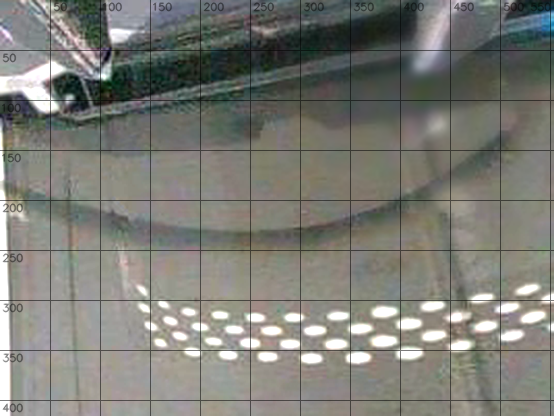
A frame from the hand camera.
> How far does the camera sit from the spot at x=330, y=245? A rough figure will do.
About 41 cm.
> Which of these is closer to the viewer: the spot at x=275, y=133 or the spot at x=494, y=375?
The spot at x=494, y=375.
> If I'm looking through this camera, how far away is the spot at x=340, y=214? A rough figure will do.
About 41 cm.
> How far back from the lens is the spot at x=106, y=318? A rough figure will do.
About 46 cm.
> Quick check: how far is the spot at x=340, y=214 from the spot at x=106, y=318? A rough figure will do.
About 14 cm.
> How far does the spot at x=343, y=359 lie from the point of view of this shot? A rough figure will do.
About 40 cm.
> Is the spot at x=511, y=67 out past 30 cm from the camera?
Yes.
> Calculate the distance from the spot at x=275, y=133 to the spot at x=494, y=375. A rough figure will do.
About 16 cm.
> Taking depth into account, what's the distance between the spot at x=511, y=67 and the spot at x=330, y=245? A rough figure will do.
About 12 cm.
